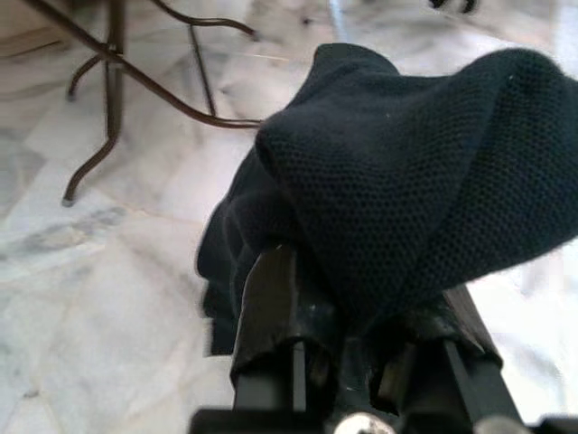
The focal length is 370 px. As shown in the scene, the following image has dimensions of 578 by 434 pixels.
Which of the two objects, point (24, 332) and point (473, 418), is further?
point (24, 332)

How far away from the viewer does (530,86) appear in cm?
5.6

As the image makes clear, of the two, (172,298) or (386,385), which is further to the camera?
(172,298)

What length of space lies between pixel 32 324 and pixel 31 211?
29.6 cm

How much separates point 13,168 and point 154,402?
77.1cm

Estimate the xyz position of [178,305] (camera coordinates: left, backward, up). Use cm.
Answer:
(23.0, -75.4, -19.3)

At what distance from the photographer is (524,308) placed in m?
0.670

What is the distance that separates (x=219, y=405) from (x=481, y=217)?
70.5 cm

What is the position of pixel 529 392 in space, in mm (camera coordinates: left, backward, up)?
(-400, -601, -300)

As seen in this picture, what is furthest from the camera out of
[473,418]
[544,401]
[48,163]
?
[48,163]

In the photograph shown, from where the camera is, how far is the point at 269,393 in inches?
2.66

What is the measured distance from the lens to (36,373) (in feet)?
2.369

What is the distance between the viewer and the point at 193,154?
93.7cm

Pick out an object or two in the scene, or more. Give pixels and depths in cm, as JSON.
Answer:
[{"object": "black cloth", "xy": [407, 172], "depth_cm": 5.5}]

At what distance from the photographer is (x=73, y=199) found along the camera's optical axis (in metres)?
0.914

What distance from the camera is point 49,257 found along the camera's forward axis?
0.848 meters

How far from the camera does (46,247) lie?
861 millimetres

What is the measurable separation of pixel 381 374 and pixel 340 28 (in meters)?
1.244
